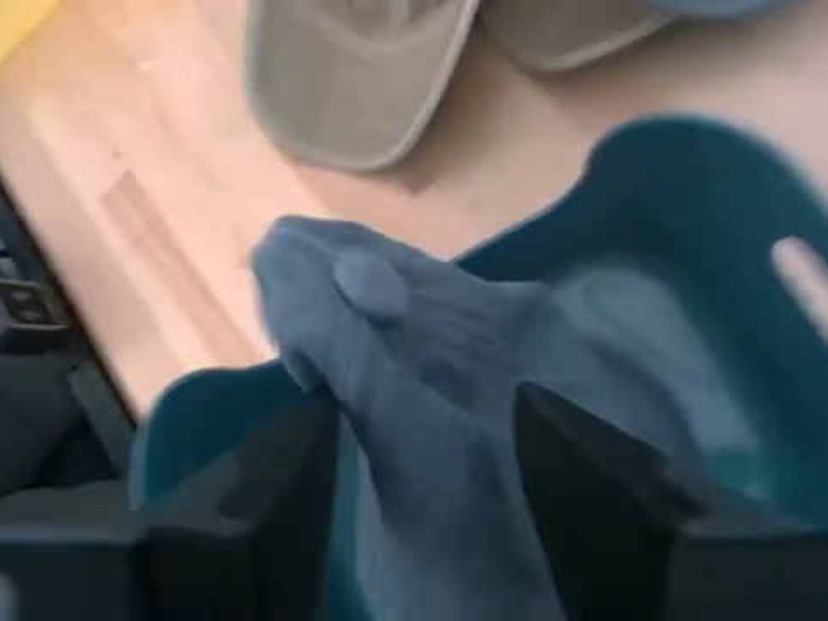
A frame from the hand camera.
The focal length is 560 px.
Q: Quick one: lateral offset from the jaws to the tan hat located at (352, 59)? Round it.
A: Left: 3 cm.
Q: In the wrist-mounted camera's picture, how far above or below the tool's aim does the tan hat located at (352, 59) appear? Round it.
A: Up: 8 cm.
